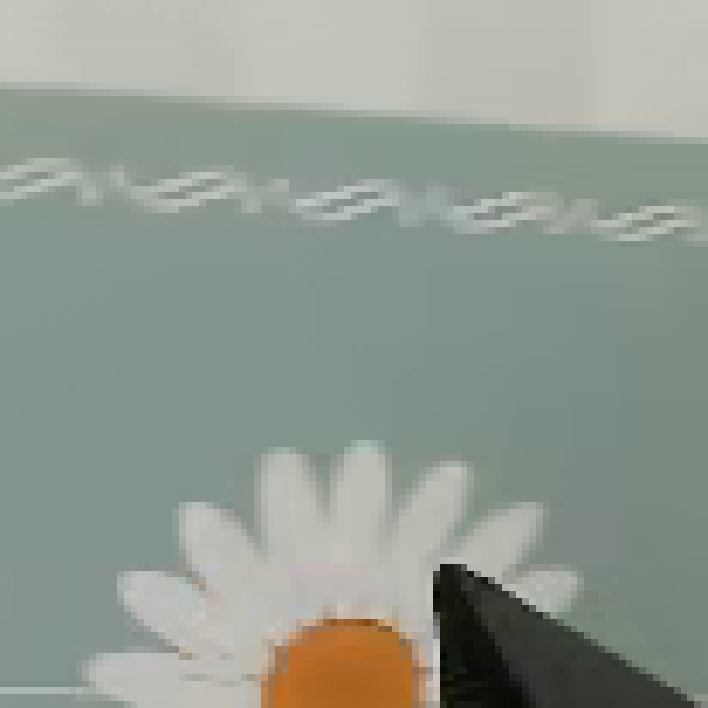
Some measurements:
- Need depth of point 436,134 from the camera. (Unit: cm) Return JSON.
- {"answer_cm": 35.4}
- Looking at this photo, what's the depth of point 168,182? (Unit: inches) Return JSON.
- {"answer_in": 13.5}
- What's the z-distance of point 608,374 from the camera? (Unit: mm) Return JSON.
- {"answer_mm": 378}
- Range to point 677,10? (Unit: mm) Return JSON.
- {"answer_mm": 359}
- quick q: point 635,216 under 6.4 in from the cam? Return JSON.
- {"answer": false}
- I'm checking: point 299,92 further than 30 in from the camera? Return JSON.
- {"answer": false}
